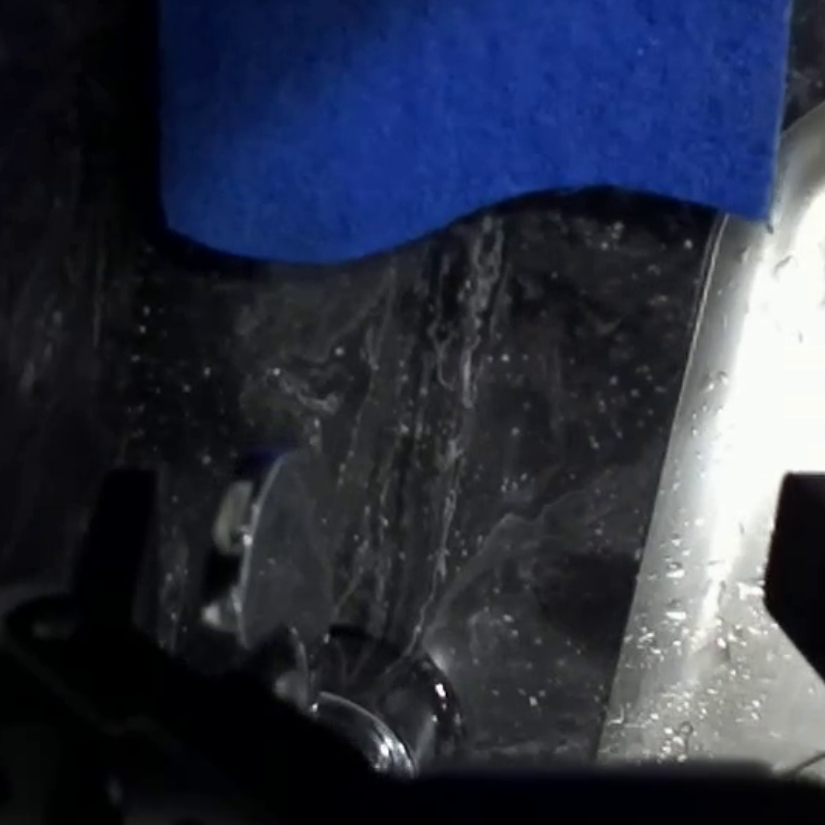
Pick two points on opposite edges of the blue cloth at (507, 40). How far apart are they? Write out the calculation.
Actual size ≈ 10.9 cm
Opposite edges: (160, 47), (787, 35)
Apparent size = √((787 - 160)² + (47 - 35)²) = 627 px
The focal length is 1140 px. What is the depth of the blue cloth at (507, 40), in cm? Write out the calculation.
Depth = focal length · actual size / apparent size = 1140 · 10.9 / 627 = 19.8 cm
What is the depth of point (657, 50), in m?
0.191
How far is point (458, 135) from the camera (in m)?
0.205
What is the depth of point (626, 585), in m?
0.237
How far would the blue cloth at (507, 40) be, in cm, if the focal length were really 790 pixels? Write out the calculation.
Depth = focal length · actual size / apparent size = 790 · 10.9 / 627 = 13.7 cm
